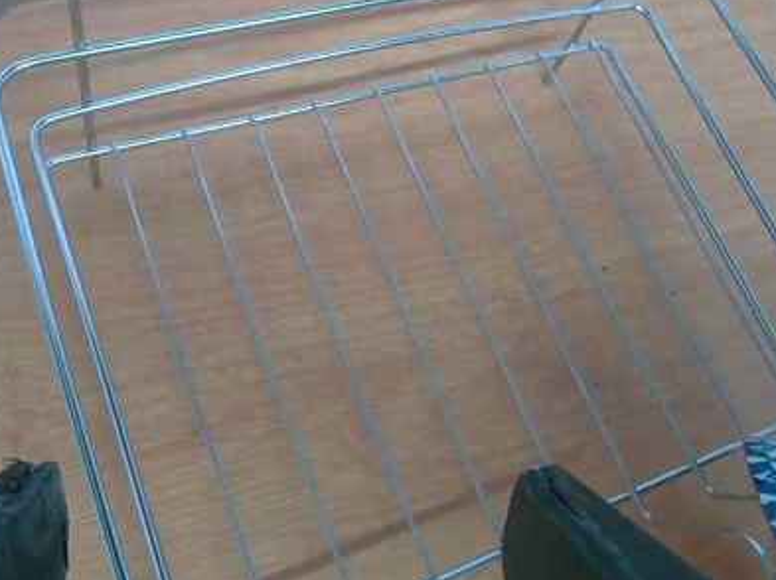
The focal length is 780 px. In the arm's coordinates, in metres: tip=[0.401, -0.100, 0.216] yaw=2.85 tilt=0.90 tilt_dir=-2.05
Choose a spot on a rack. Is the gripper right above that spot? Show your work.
Rack: at (368, 289)
Spot straight below the gripper: (159, 555)
Offset right in the image ≈ 0.080 m
Offset up in the image ≈ 0.108 m
Image right, in the arm's axes = (cos(yaw), sin(yaw)) = (cos(2.85), sin(2.85)) = (-0.958, 0.287)
Image up, in the arm's axes = (-sin(yaw), cos(yaw)) = (-0.287, -0.958)
Move = offset right × image right + offset up × image up = 0.080 × (-0.958, 0.287) + 0.108 × (-0.287, -0.958) = (-0.108, -0.081) m
New position = tip + move = (0.401, -0.100) + (-0.108, -0.081) = (0.293, -0.181) m
Length of the move = √((-0.108)² + (-0.081)²) = 0.135 m
Lined up (within 0.02 m)? 0.135 ≥ 0.02, so no
